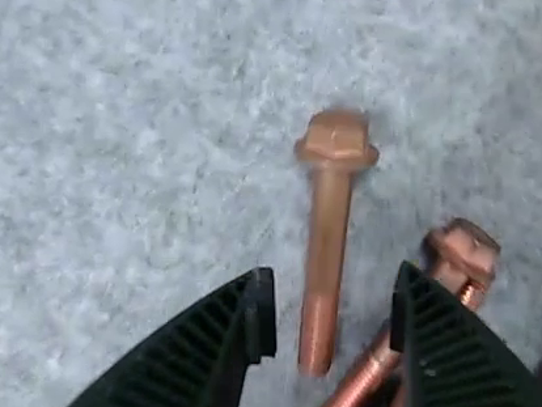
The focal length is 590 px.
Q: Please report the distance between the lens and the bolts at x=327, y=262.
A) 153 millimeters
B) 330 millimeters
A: A
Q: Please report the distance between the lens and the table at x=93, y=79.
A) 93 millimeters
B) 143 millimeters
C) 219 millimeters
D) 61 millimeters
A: B
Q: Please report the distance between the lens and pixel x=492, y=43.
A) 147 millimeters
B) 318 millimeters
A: A
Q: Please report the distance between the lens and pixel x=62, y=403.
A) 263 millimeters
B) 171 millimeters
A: B
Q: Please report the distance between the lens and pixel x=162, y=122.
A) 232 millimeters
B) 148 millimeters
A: B
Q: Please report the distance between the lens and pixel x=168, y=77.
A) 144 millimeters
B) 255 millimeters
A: A
